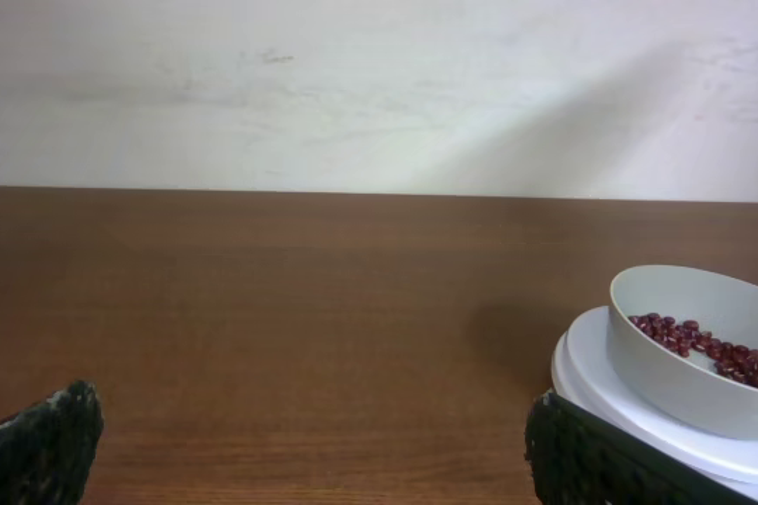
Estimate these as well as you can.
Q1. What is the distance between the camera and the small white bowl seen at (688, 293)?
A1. 31.3 centimeters.

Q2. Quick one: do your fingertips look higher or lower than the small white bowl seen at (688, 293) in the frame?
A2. Lower.

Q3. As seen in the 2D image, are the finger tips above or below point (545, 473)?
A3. Above.

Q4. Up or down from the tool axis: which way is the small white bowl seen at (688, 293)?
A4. Down.

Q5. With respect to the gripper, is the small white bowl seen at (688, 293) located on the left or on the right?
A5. Right.

